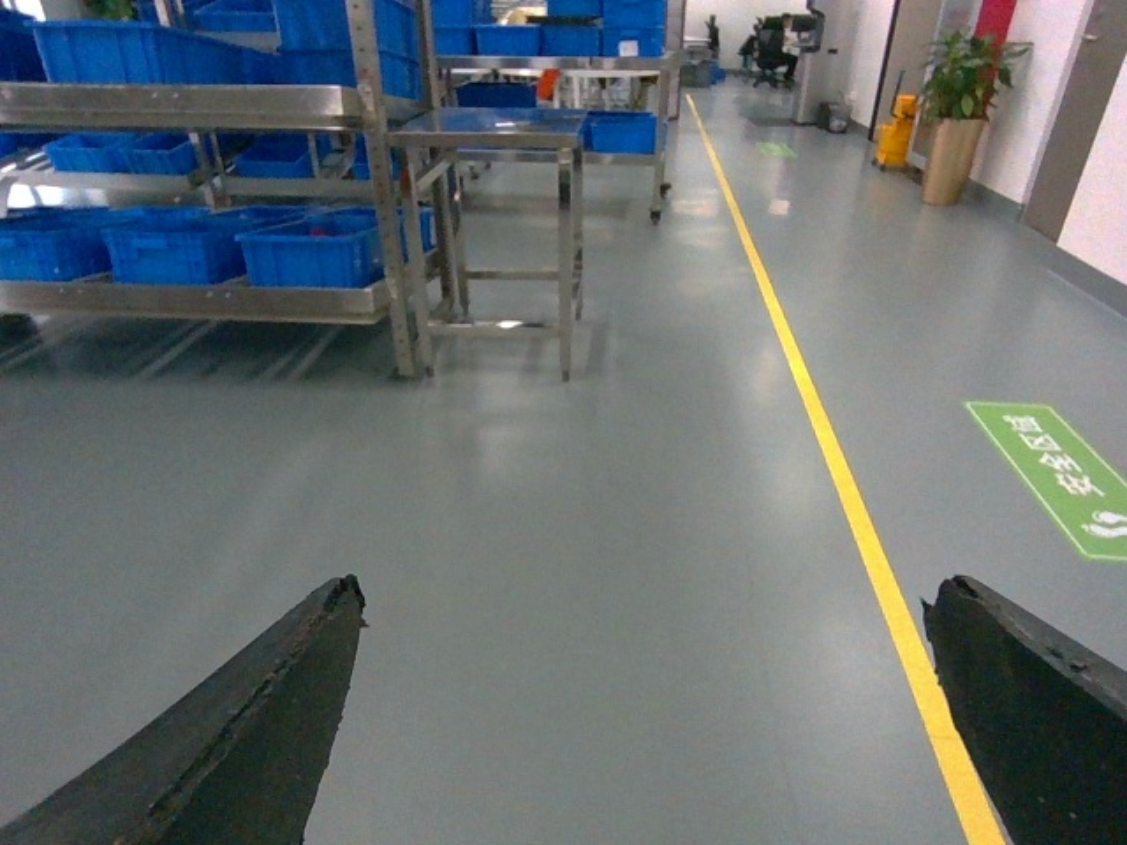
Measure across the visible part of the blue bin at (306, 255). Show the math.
Actual size ≈ 38.3 cm
Edges: (246, 266), (377, 244)
Size in the image = sqrt((377 - 246)^2 + (266 - 244)^2) = 133 px
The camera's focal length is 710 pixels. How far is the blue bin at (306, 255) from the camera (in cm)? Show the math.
Depth = focal length * actual size / size in the image = 710 * 38.3 / 133 = 204.5 cm
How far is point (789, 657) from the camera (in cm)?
136.6
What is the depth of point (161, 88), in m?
1.813
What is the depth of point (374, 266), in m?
2.220
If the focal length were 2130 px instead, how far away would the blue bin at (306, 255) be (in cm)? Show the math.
Depth = focal length * actual size / size in the image = 2130 * 38.3 / 133 = 613.4 cm
